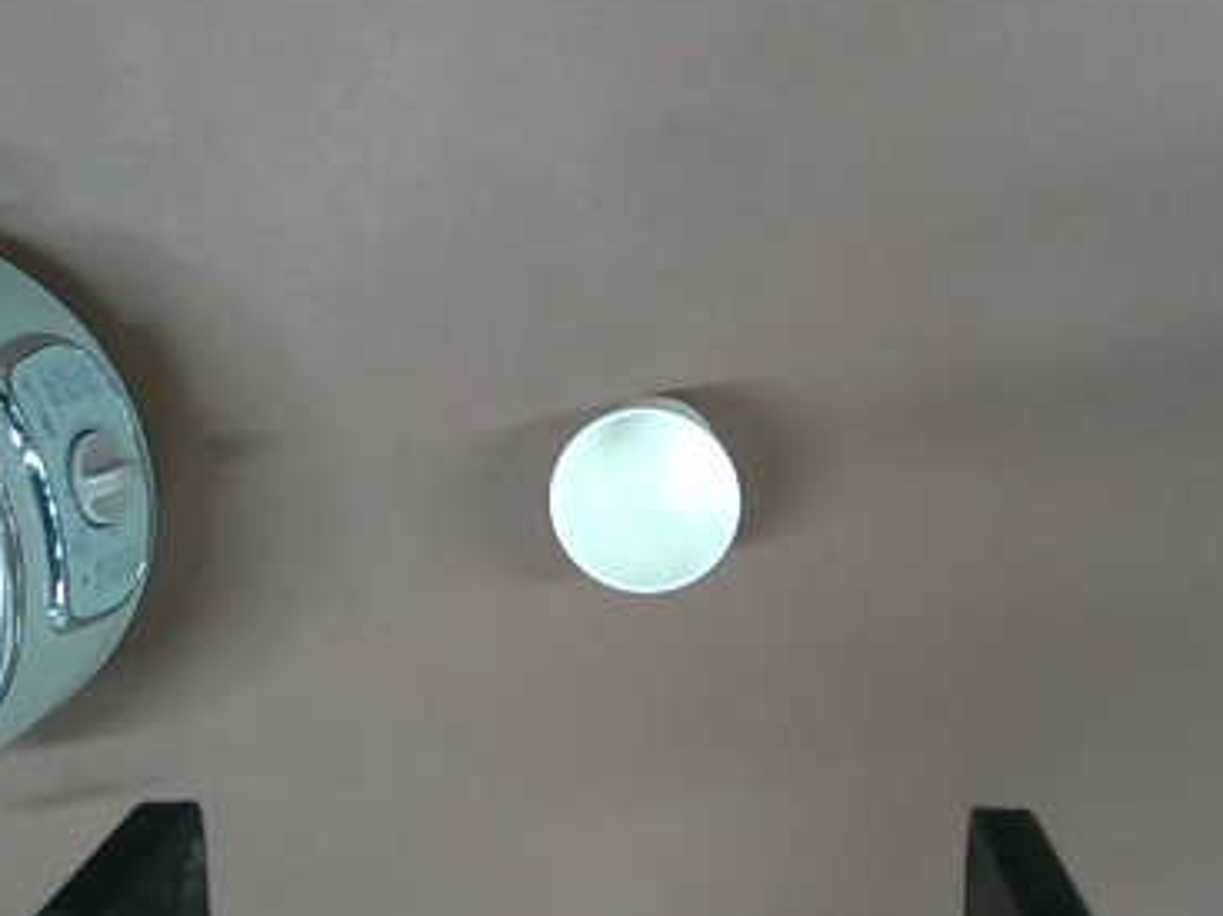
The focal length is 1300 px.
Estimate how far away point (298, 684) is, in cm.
63.4
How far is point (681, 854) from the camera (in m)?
0.64
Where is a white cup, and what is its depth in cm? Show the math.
Pixel: (644, 484)
Edges: (560, 543), (727, 459)
Apparent size = √((727 − 560)² + (543 − 459)²) = 187 px
Real size ≈ 7.6 cm
Depth = focal length × real size ÷ apparent size = 1300 × 7.6 ÷ 187 = 52.8 cm
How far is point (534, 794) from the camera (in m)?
0.64
